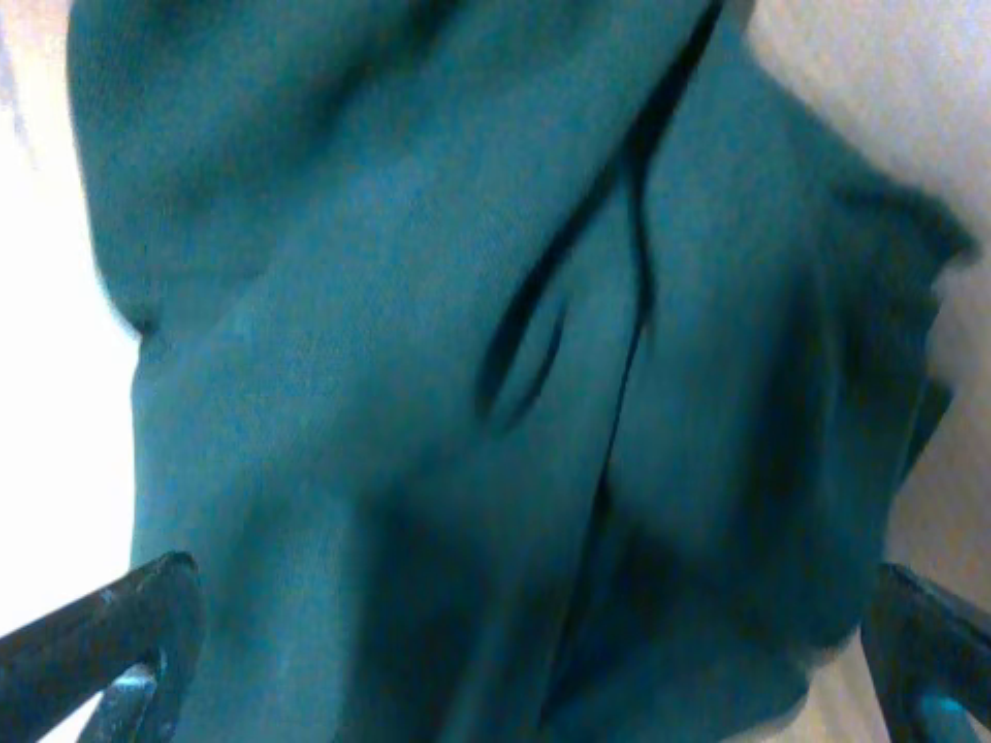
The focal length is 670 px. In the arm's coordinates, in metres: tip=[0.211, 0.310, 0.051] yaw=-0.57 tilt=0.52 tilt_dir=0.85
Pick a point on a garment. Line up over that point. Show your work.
Garment: pixel (552, 471)
Going straight down, the gripper lands at: (517, 555)
Offset right in the picture ≈ 0.007 m
Offset up in the picture ≈ 0.017 m
Picture right, in the arm's axes = (cos(yaw), sin(yaw)) = (cos(-0.57), sin(-0.57)) = (0.842, -0.540)
Picture up, in the arm's axes = (-sin(yaw), cos(yaw)) = (0.540, 0.842)
Move = offset right * picture right + offset up * picture up = 0.007 * (0.842, -0.540) + 0.017 * (0.540, 0.842) = (0.015, 0.011) m
New position = tip + move = (0.211, 0.310) + (0.015, 0.011) = (0.226, 0.321) m
Distance to move = sqrt(0.015^2 + 0.011^2) = 0.019 m
Lined up before moving (within 0.02 m)? 0.019 < 0.02, so yes
